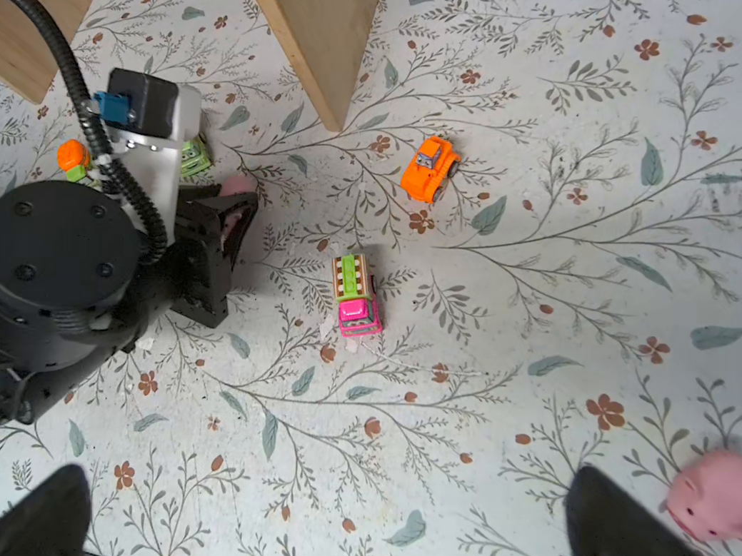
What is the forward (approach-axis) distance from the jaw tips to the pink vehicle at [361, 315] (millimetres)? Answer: 203 millimeters
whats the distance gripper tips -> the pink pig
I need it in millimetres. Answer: 255 millimeters
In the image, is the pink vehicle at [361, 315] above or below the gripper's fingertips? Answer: above
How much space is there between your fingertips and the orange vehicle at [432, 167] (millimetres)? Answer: 282 millimeters
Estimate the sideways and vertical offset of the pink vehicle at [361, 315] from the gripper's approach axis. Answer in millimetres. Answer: 25 millimeters right; 116 millimeters down
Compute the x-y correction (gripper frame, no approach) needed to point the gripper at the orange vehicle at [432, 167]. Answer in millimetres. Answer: 80 millimeters right; 41 millimeters down
